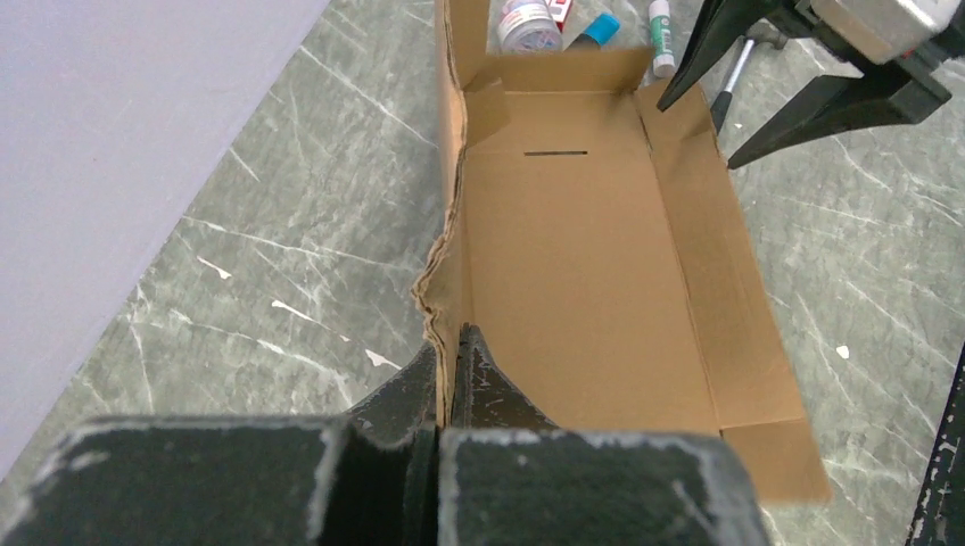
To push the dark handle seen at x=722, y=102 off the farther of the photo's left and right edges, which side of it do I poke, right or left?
right
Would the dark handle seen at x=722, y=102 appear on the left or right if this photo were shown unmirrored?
right
